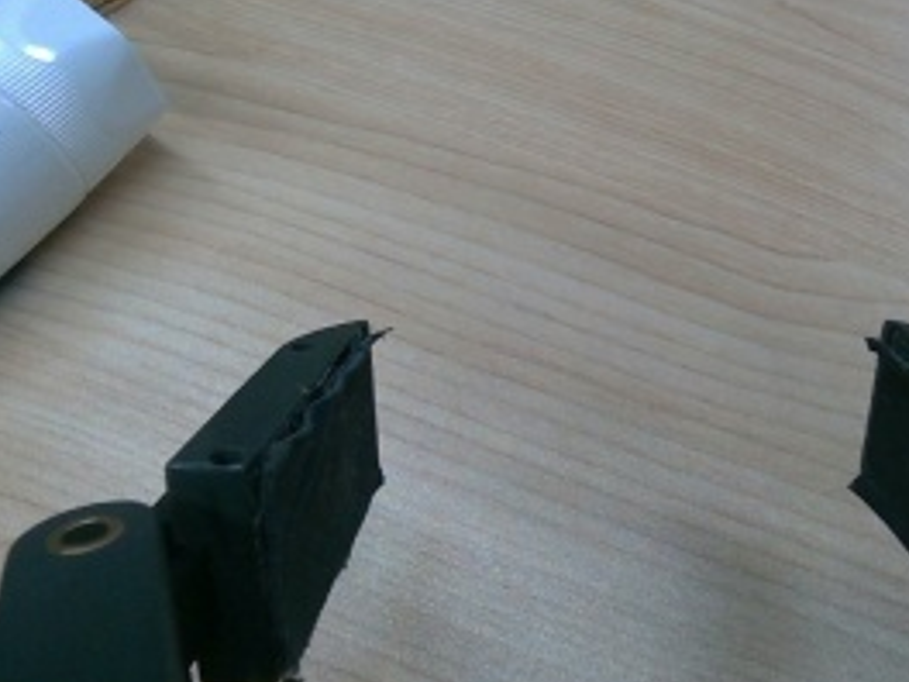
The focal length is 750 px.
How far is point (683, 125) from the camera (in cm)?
19.0
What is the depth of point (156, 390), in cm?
13.9
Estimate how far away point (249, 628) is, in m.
0.066
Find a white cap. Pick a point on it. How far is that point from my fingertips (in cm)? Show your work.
Where the fingertips would meet: at (615, 363), depth ≈ 11.2 cm
White cap: at (32, 39), depth ≈ 14.0 cm
Forward = object depth − fingertip depth = 14.0 − 11.2 = 2.8 cm
Right of the fingertips ≈ -10.7 cm
Down from the fingertips ≈ -5.9 cm
Straight-line distance = √(forward² + right² + down²) = √(2.8² + (-10.7)² + (-5.9)²) = 12.5 cm
